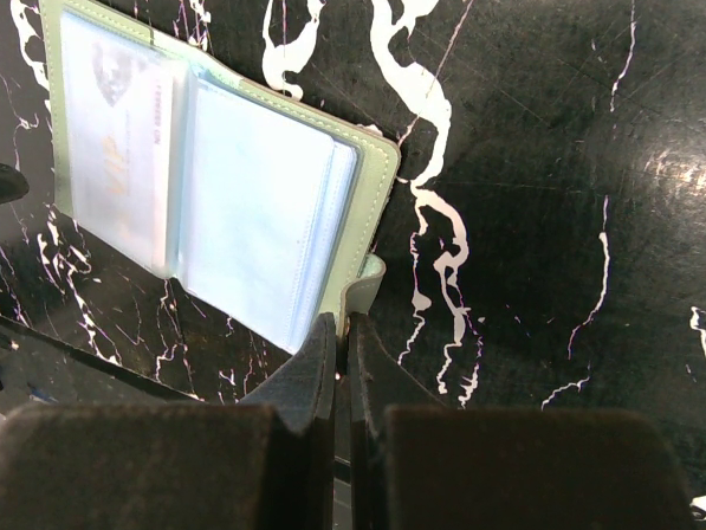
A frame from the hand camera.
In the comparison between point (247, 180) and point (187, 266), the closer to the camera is point (247, 180).
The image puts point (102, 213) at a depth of 21.2 centimeters.
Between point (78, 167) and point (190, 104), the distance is 8.3 centimeters.
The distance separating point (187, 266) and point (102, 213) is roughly 5.2 centimeters.
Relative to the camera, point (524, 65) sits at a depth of 11.9 centimeters.
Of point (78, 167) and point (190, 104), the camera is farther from point (78, 167).
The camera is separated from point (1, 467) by 3.1 centimeters.
